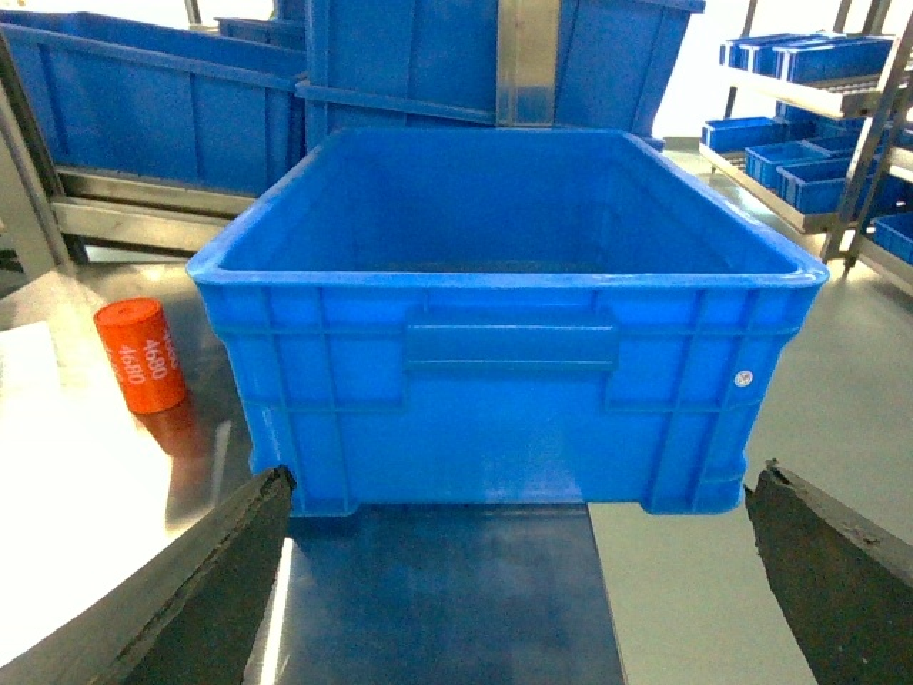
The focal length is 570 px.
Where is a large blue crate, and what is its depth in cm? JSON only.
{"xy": [458, 314], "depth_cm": 28.8}
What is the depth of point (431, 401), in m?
0.321
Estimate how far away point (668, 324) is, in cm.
29.5
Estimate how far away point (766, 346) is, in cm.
30.8
